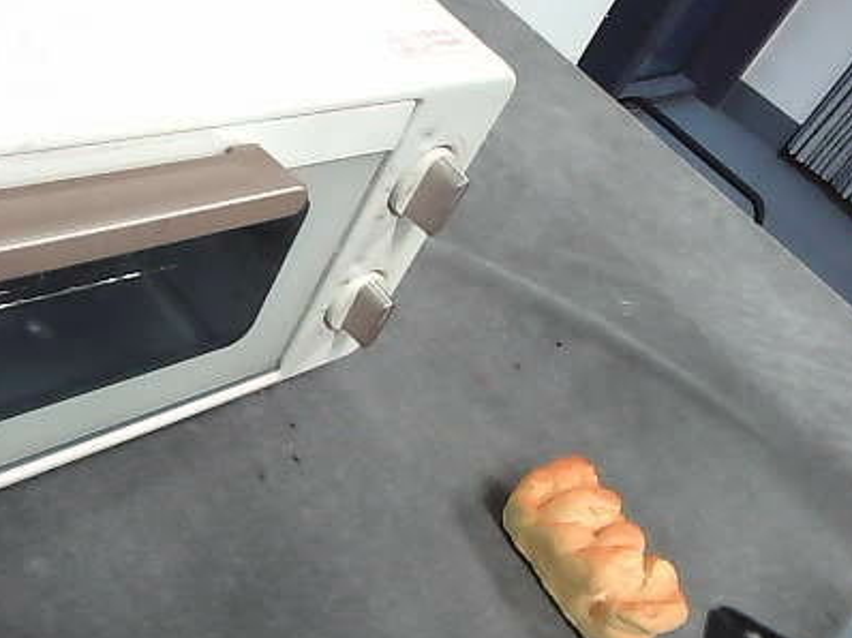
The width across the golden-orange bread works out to 6 cm.
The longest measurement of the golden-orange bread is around 10 cm.
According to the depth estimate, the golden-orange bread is 47 cm from the camera.
